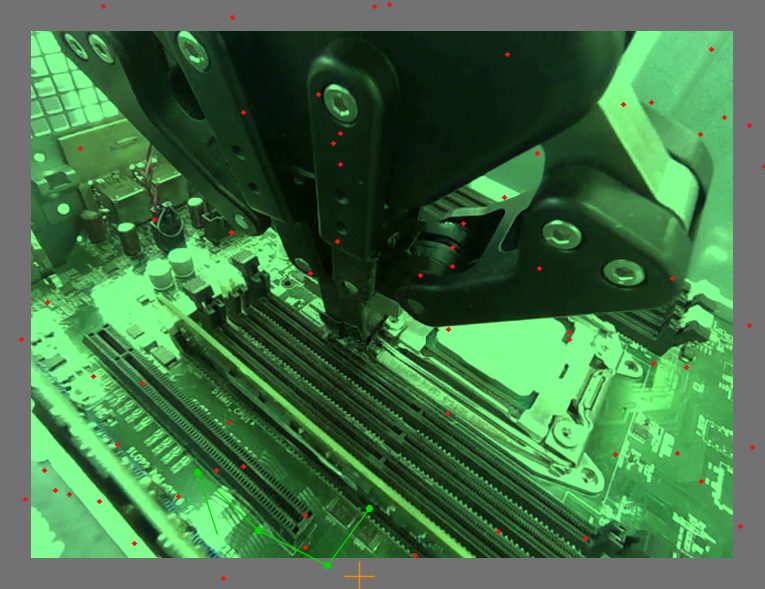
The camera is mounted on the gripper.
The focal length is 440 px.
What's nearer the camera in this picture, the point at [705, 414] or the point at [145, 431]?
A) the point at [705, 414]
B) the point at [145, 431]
B) the point at [145, 431]
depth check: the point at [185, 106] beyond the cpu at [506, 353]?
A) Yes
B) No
B) No
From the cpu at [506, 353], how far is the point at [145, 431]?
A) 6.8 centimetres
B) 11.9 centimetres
B) 11.9 centimetres
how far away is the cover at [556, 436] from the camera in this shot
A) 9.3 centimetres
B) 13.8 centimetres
B) 13.8 centimetres
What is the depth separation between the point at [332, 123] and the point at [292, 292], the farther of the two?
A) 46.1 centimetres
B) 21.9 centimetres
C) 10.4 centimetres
C) 10.4 centimetres
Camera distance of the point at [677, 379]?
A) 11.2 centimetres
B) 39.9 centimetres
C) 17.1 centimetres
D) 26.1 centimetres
C) 17.1 centimetres
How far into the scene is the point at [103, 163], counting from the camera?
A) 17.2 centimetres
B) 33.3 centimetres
A) 17.2 centimetres
